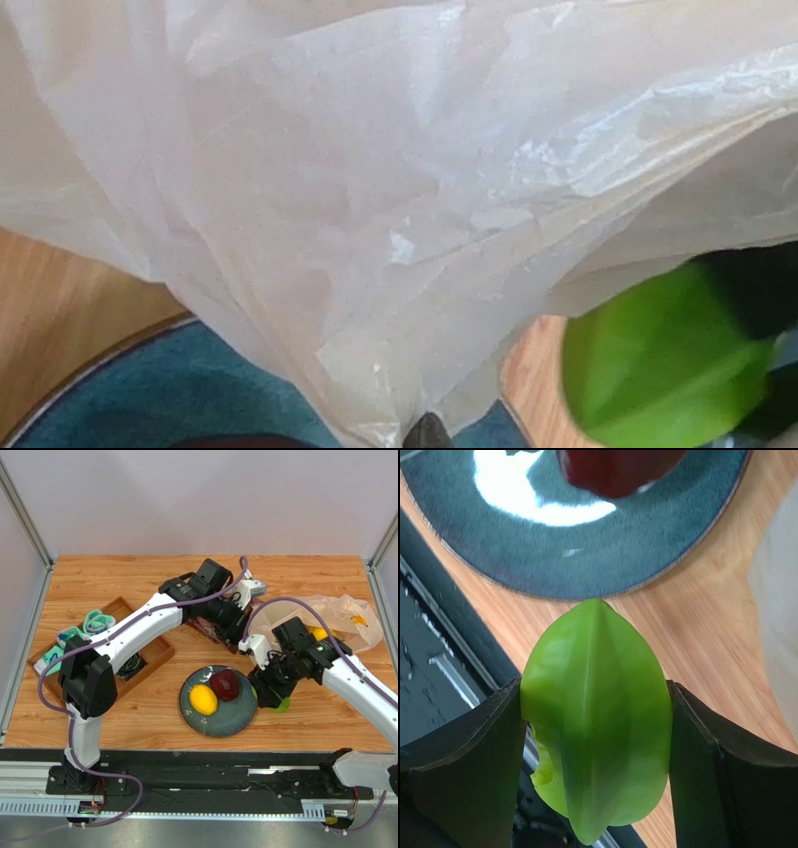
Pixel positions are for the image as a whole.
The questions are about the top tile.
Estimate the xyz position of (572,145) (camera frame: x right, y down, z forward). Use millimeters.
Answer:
(21, -9, 122)

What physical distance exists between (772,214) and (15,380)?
231mm

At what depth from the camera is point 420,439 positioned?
0.13 metres

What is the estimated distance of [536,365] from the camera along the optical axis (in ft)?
1.24

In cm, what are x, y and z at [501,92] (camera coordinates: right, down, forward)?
(1.2, -1.6, 12.1)

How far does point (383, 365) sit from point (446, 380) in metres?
0.01

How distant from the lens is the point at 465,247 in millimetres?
121

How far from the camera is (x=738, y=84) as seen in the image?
12.4cm

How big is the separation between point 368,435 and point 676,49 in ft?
0.20

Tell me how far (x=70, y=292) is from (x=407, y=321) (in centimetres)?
20.7

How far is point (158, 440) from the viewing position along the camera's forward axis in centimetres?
29.8

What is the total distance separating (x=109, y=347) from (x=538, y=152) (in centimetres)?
21.8

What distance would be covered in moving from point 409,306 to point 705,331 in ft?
0.40

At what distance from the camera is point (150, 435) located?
29.6 centimetres

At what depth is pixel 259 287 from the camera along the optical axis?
0.398 feet

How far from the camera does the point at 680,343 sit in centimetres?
22.1

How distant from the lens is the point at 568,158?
0.12m

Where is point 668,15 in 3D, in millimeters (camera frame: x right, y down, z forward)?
(34, -26, 125)
